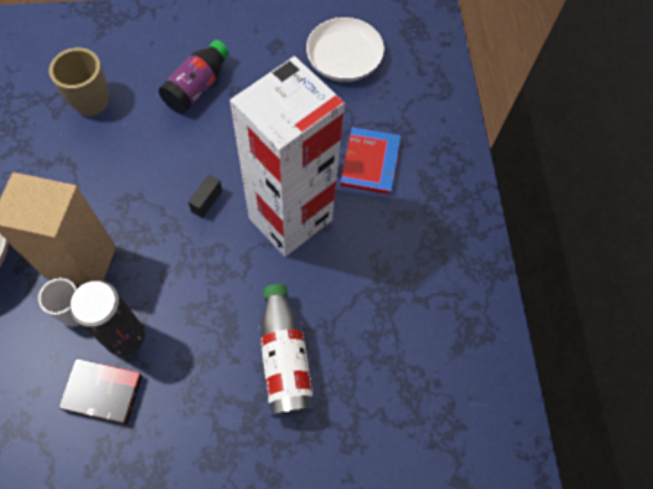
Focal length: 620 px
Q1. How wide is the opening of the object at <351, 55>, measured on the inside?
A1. 11.4 centimetres

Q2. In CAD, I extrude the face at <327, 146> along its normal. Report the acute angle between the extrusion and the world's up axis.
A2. 90°

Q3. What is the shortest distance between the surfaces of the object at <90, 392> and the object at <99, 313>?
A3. 1.7 centimetres

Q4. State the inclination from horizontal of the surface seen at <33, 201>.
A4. 0°

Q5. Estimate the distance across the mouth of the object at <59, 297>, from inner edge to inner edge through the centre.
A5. 4.3 centimetres

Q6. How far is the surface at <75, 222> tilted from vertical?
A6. 0°

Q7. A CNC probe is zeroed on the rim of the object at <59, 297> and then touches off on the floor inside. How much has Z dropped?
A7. 5.4 centimetres

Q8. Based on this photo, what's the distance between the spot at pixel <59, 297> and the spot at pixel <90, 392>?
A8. 13.5 centimetres

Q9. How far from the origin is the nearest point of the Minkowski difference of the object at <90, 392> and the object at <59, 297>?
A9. 4.8 centimetres

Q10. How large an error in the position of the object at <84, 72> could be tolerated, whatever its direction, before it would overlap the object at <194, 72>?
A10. 7.5 centimetres

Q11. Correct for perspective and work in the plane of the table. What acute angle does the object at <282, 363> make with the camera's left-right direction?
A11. 80°

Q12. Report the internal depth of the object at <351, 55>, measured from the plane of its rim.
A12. 1.8 centimetres

